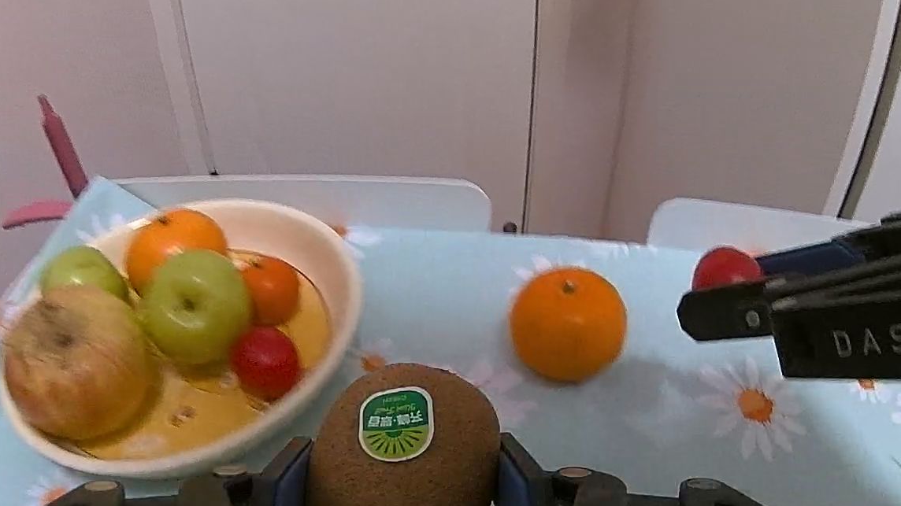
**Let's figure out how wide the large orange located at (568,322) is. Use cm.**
6 cm

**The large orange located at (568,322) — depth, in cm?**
26 cm

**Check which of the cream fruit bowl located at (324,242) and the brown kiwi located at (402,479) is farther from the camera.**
the cream fruit bowl

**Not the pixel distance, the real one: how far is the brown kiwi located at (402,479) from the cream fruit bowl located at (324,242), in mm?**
217 mm

